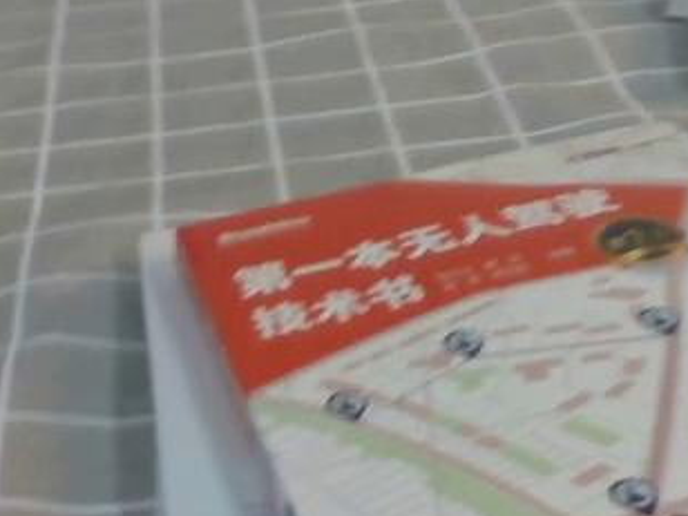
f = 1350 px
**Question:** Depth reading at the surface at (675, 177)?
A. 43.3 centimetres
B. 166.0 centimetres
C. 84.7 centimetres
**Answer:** A

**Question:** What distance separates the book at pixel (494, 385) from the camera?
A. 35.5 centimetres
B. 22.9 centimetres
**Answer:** A

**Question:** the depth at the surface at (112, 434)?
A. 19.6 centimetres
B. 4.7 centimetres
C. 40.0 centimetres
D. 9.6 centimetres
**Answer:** C

